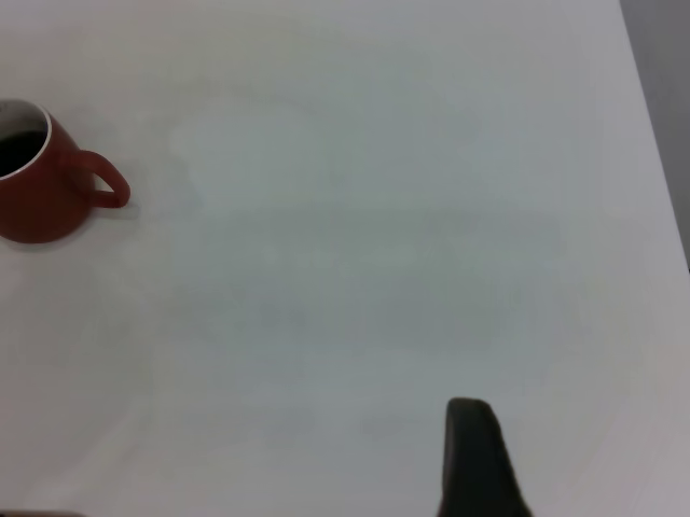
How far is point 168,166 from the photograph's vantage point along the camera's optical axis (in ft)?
1.890

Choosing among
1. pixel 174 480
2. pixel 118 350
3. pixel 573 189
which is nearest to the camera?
pixel 174 480

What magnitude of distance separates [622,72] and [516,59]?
0.098 m

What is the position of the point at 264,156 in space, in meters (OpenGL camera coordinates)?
(-0.066, 0.095, -0.580)

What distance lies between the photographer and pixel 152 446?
462mm

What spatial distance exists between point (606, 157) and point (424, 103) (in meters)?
0.167

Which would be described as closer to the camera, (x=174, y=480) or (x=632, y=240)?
(x=174, y=480)

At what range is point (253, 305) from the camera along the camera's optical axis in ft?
1.682

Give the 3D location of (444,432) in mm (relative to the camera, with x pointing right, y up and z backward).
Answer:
(75, -119, -465)

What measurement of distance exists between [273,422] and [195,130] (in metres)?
0.278

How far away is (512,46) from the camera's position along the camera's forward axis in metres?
0.641

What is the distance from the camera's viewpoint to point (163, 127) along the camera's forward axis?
0.596 meters

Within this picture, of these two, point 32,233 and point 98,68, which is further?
point 98,68

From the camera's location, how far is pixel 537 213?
1.807 ft

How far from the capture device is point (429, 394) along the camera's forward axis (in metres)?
0.478

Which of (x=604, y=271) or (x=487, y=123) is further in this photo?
(x=487, y=123)

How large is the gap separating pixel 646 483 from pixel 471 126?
1.058ft

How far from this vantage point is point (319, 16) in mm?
662

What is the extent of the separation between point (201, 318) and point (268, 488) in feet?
0.457

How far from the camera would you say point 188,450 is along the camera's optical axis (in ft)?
1.510

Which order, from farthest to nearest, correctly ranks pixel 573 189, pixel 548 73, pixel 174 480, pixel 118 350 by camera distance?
pixel 548 73 → pixel 573 189 → pixel 118 350 → pixel 174 480

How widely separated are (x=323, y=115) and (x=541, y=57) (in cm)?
21.9

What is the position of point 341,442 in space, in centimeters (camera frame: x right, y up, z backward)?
(0.1, -12.6, -46.2)
